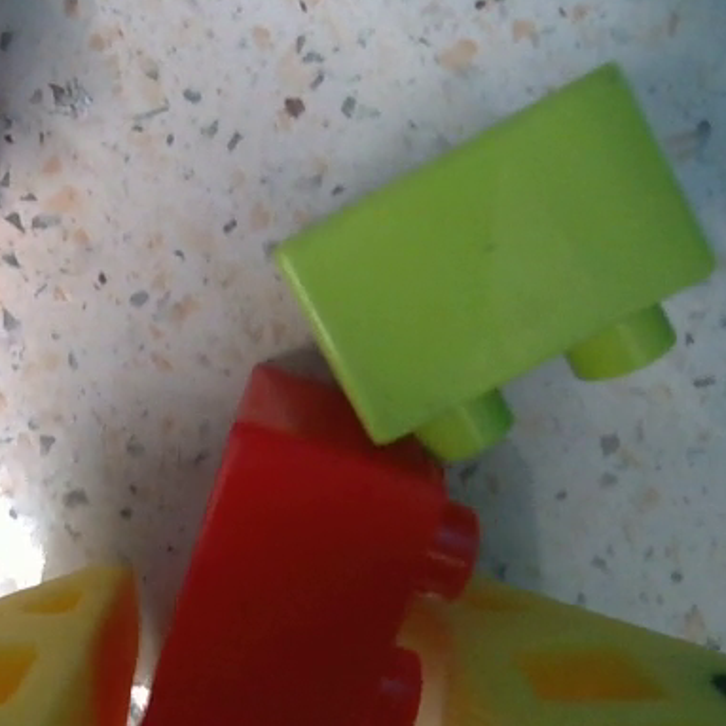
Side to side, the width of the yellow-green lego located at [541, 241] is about 2 centimetres.
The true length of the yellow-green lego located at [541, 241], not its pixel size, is 3 centimetres.
